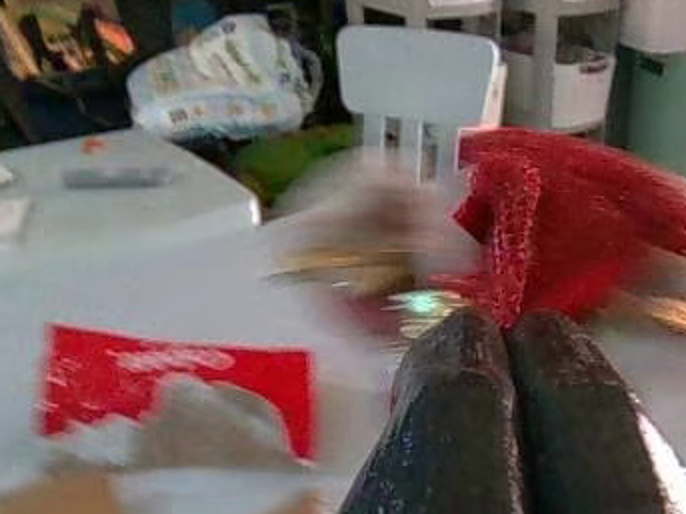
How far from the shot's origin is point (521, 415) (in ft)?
0.242

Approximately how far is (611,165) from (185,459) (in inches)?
10.15

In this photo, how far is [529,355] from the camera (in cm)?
8.2

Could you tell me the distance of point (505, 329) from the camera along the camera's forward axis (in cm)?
9.9

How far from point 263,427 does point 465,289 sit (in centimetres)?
22.4

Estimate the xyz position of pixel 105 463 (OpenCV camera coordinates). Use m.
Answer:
(-0.096, 0.084, 0.337)

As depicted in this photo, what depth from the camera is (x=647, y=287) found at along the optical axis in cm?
11.8

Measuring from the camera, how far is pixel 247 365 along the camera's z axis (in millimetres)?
345

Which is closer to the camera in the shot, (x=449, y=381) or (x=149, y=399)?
(x=449, y=381)

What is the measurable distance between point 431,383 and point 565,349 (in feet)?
0.055

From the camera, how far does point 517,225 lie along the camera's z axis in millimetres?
117

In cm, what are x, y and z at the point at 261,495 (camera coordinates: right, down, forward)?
(-3.2, 9.3, 32.0)

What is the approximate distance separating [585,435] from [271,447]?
0.277m

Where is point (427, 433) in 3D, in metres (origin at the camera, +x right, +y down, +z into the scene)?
(0.007, 0.014, 0.066)

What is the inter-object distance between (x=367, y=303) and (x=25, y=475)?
26.2cm

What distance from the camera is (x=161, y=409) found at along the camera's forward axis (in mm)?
339

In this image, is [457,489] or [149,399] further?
[149,399]

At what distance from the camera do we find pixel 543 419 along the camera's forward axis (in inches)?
2.78

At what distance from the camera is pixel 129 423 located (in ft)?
1.115
